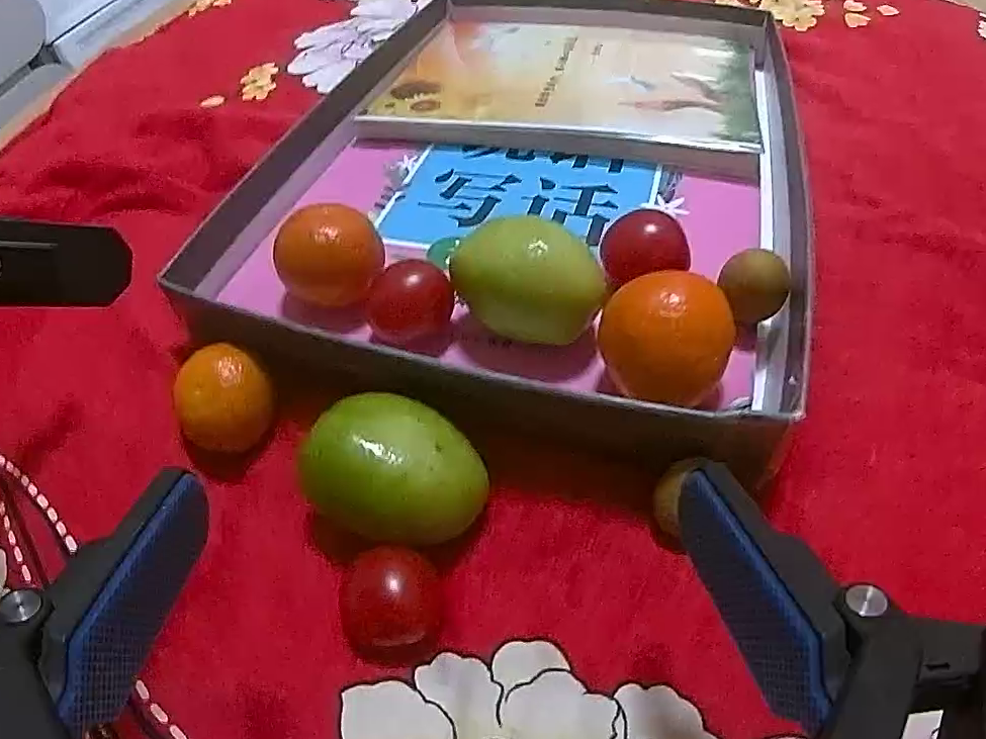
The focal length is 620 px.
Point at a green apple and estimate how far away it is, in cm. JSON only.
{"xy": [389, 468], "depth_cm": 15.8}
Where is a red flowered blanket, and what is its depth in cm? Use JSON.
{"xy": [979, 386], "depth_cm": 15.7}
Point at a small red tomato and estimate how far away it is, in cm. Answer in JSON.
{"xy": [389, 587], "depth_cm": 15.0}
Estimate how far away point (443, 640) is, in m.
0.151
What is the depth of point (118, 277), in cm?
13.3
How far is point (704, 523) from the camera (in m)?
0.097
